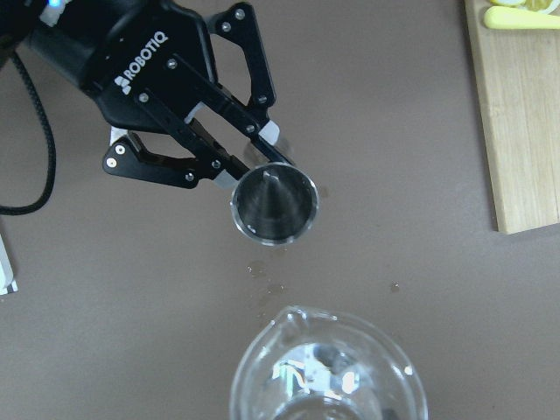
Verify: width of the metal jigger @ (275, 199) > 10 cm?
No.

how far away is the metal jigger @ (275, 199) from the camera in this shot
0.222 m.

